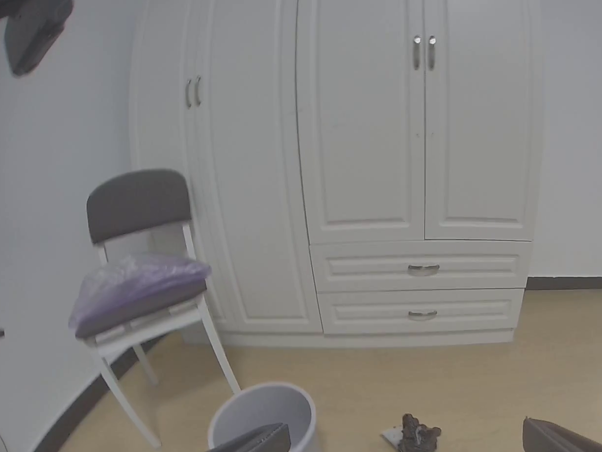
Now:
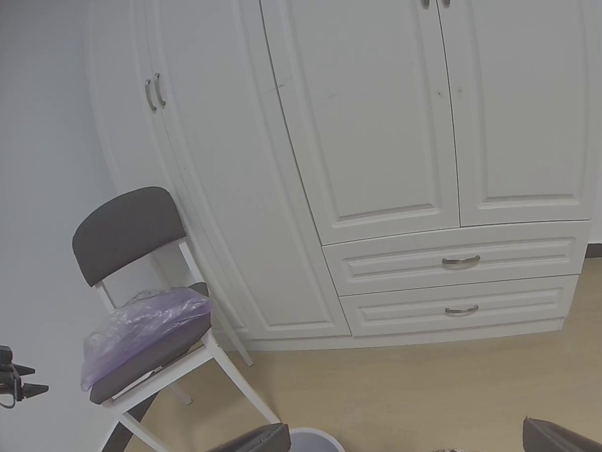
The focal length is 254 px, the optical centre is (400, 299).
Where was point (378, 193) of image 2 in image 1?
[361, 206]
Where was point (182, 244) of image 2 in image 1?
[185, 227]
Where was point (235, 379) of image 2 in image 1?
[214, 346]
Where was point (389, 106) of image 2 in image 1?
[379, 140]
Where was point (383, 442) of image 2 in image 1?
[344, 422]
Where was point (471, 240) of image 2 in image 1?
[433, 252]
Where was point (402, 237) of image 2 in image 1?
[377, 244]
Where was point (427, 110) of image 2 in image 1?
[407, 146]
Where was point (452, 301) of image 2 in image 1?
[414, 305]
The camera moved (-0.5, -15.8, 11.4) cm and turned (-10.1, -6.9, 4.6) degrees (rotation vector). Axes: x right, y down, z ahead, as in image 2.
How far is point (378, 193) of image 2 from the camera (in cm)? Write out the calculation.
In image 1: (361, 206)
Lens distortion: small
Corrected for the turn = (361, 206) rotated by (10.1, 6.9, -4.6) degrees = (380, 155)
Parallax in y = 155 - 193 = -38 px
Pixels from centre = 155 - 299 = -144 px
Depth = (focal length · move down - pixels from centre · move ahead) / parallax = (254 · (-15.8) - (-144) · 11.4) / (-38) = (-4013.2 - (-1641.6)) / (-38) = -2371.6 / (-38) = 62.4 cm
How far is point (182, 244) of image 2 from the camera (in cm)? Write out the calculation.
In image 1: (185, 227)
Lens distortion: too large to triangulate
Depth ≈ 66.9 cm
